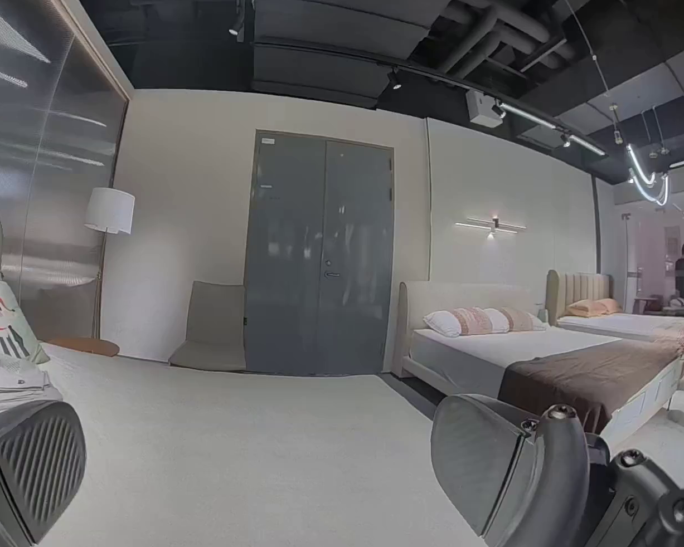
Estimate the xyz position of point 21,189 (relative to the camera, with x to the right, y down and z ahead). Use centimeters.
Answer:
(-179.3, -45.7, 110.3)

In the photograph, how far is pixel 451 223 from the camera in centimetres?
340.2

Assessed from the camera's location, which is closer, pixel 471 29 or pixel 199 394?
pixel 199 394

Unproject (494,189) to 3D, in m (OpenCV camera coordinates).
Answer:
(1.921, -0.971, 3.598)

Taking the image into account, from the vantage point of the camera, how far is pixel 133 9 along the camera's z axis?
2085mm

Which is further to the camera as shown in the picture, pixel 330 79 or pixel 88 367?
pixel 330 79

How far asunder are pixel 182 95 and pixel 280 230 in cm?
174.3

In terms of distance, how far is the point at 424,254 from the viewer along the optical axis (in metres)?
3.32

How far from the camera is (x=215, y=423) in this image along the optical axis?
0.81 m

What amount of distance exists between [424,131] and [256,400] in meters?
3.31

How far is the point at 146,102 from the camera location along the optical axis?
8.052 ft

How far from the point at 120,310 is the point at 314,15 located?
2.97 metres

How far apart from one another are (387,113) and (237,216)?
6.493ft

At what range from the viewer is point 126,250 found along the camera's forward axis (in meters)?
2.41

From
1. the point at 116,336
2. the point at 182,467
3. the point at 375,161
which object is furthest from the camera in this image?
the point at 375,161

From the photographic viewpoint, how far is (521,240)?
3712 mm

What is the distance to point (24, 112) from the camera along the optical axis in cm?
97.5

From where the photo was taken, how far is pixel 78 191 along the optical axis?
179.5 centimetres

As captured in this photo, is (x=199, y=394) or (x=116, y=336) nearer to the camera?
(x=199, y=394)

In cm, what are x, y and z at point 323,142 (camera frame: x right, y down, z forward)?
(-14.6, -129.8, 299.5)

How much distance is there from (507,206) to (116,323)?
177.64 inches

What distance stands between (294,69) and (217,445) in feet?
9.53

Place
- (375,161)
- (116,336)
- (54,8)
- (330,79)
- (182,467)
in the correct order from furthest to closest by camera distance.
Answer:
(375,161), (330,79), (116,336), (54,8), (182,467)
